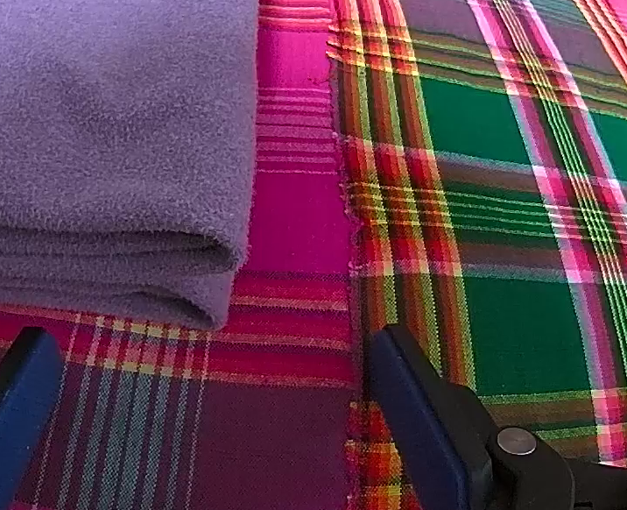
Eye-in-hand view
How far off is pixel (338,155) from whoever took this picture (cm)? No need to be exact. 16 cm
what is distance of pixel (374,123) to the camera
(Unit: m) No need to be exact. 0.17 m
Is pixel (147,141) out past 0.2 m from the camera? No
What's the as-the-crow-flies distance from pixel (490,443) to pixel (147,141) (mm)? 90 mm
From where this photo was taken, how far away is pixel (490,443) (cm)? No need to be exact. 8 cm
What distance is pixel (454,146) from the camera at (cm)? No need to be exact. 17 cm
